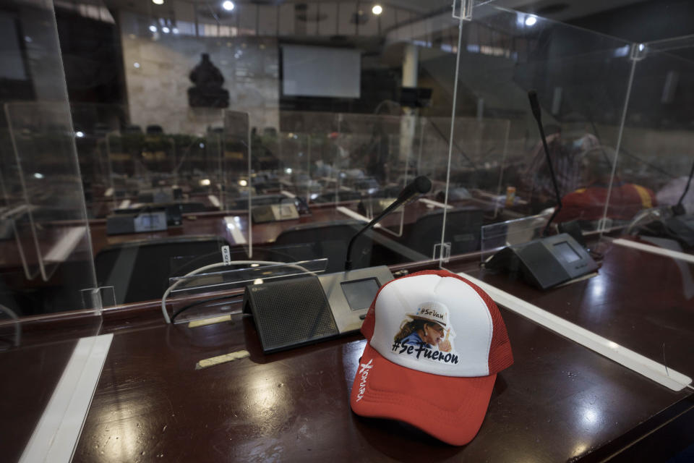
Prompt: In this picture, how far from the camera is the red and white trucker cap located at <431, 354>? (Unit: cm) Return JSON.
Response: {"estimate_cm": 52.8}

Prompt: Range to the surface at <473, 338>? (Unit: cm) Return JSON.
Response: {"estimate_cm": 53.1}

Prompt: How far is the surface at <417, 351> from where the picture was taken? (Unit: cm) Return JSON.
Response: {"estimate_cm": 53.3}

